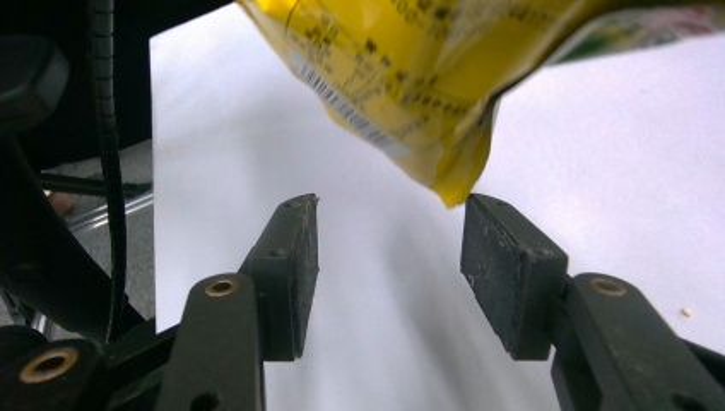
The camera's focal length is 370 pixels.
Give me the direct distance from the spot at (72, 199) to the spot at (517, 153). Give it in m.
1.375
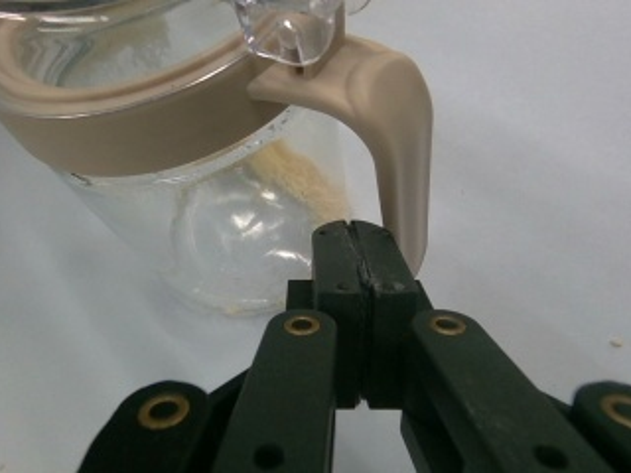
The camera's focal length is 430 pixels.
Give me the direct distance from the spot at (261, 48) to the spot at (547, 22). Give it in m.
0.205
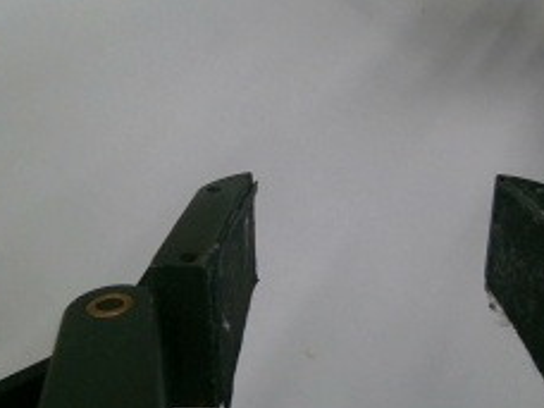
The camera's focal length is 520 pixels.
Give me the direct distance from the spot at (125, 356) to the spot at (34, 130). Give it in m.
0.175
